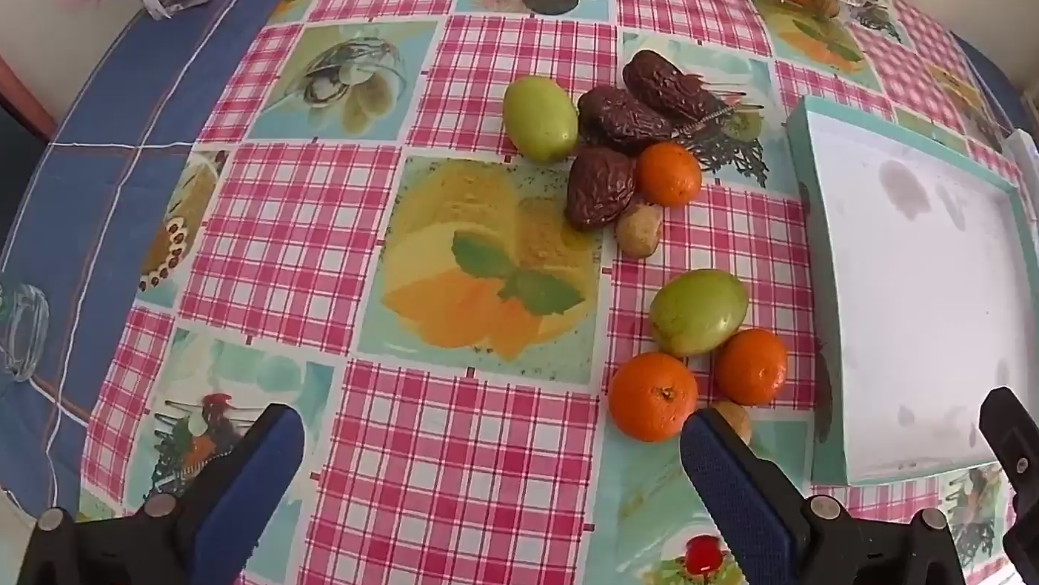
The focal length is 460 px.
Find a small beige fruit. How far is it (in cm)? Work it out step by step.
Location: (638, 229)
Edges: (615, 226), (660, 233)
Size in pixels = sqrt((660 - 615)^2 + (233 - 226)^2) = 46 px
Physical size: about 2.2 cm
Depth = focal length * physical size / size in pixels = 460 * 2.2 / 46 = 22.0 cm
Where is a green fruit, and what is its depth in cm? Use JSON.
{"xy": [700, 309], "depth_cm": 17.8}
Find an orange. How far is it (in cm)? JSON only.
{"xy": [655, 389], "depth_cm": 16.8}
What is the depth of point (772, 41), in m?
0.266
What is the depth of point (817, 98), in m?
0.215
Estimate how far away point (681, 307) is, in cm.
18.0
